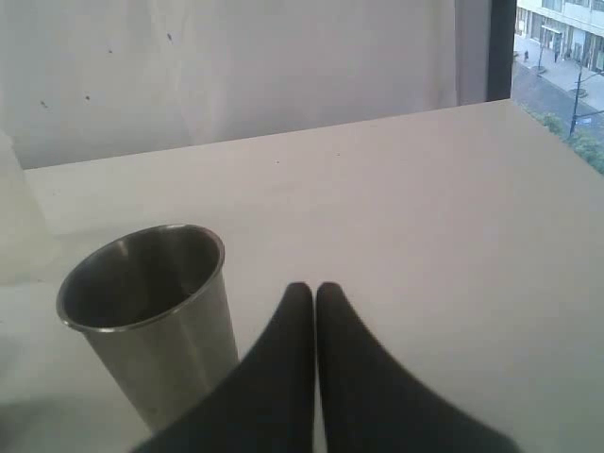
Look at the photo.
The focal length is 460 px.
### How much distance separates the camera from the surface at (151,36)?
~75.8 cm

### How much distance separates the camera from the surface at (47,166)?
~84.8 cm

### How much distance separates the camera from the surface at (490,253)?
~43.1 cm

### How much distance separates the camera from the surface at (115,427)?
~32.1 cm

